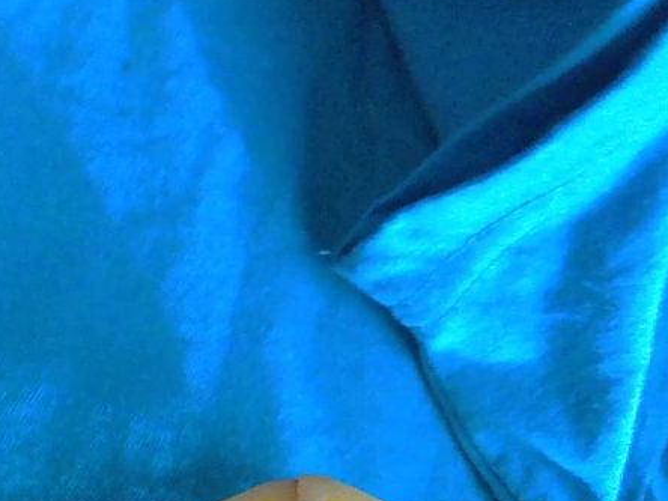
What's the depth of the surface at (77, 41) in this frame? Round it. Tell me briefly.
0.10 metres, roughly.
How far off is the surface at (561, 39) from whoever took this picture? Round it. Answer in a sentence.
The surface at (561, 39) sits about 0.11 metres away.
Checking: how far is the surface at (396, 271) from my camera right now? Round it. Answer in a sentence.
The surface at (396, 271) sits about 0.10 metres away.
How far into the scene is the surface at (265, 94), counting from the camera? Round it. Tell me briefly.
0.11 metres, roughly.
